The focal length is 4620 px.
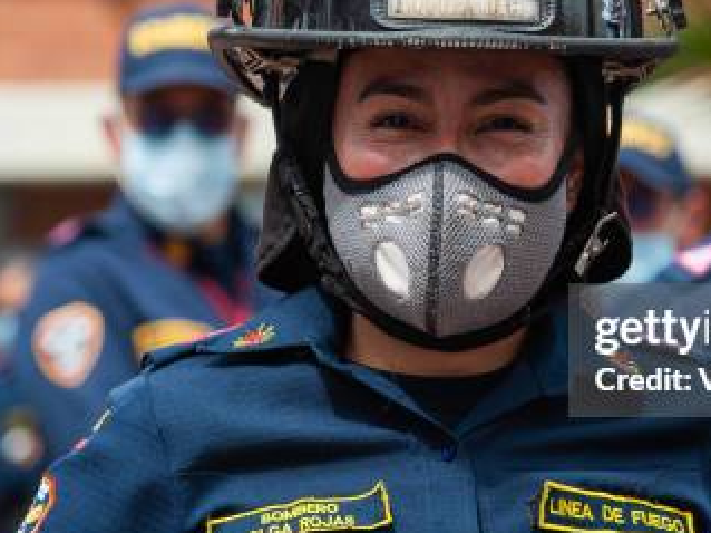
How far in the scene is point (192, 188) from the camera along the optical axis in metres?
11.8

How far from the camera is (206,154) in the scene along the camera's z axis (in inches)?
468

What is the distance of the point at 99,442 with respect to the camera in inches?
208

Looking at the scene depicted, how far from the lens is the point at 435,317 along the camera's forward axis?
17.4 ft

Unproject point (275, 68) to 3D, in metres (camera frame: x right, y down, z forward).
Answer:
(-0.10, -0.25, 5.75)

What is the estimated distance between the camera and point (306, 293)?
5.71 m

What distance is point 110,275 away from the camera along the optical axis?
11.5 metres

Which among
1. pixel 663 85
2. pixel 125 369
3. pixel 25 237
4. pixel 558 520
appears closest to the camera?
pixel 558 520

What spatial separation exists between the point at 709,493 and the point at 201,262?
6.71 m

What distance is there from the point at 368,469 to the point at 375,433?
0.17 feet

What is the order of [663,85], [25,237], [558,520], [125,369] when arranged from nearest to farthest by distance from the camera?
[558,520]
[125,369]
[663,85]
[25,237]

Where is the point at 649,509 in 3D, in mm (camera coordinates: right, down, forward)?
(338, 279, 5306)

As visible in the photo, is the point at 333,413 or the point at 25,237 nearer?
the point at 333,413

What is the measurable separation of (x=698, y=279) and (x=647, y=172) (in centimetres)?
563

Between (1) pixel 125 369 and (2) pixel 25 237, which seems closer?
(1) pixel 125 369

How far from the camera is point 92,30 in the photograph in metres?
37.7

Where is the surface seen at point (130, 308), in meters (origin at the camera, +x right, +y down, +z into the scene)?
(-0.56, 0.10, 11.43)

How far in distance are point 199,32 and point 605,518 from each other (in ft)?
22.2

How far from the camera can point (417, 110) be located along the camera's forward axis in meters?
5.36

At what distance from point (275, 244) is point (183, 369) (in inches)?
16.4

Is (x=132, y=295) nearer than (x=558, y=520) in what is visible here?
No

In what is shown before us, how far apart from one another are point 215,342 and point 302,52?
370 millimetres

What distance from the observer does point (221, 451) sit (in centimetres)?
526
